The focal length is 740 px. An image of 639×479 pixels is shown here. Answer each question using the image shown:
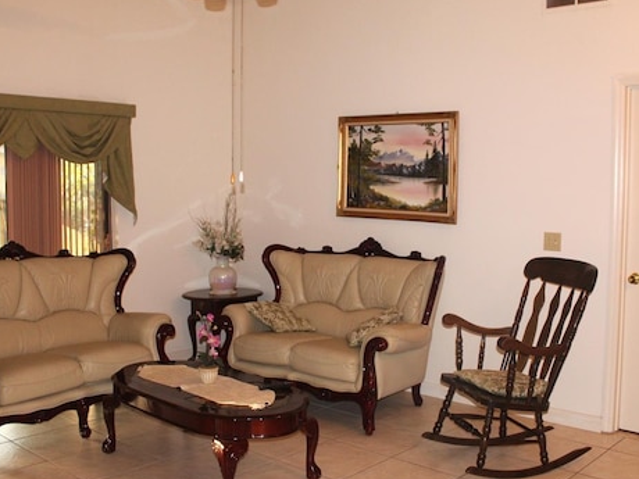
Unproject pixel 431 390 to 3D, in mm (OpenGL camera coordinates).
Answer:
(833, -1126, -5487)

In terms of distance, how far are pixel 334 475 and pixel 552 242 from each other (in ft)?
6.88

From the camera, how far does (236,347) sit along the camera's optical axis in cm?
525

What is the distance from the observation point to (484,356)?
16.3ft

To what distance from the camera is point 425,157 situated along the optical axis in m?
5.44

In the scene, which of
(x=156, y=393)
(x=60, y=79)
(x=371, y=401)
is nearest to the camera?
(x=156, y=393)

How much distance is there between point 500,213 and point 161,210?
2.84 m

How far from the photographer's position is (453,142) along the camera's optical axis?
17.2 ft

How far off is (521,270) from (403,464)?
1.63 metres

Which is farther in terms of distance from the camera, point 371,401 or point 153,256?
point 153,256

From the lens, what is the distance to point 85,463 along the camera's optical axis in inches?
162

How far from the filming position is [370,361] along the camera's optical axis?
4.65 m

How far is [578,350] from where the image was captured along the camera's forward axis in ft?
15.6

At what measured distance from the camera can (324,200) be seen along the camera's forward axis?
20.1ft

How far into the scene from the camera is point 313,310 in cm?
556

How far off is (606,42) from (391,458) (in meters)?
2.85

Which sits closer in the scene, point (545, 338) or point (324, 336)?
point (545, 338)

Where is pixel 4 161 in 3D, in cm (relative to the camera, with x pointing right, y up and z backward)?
(-226, 56, -540)

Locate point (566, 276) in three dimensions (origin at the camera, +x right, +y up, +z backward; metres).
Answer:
(1.47, -0.22, -4.36)

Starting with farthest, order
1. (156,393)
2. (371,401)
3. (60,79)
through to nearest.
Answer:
(60,79) > (371,401) > (156,393)

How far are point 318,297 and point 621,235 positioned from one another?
88.5 inches

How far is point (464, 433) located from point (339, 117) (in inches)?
106
